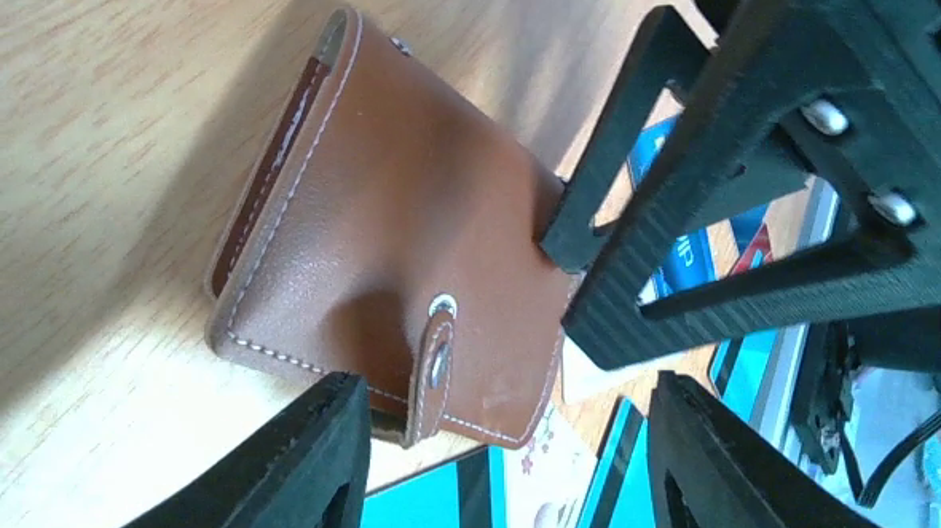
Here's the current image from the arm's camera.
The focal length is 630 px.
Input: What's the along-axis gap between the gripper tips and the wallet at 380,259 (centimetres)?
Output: About 4.5 cm.
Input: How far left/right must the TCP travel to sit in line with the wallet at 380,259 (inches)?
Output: It comes to 1.1 in to the left.
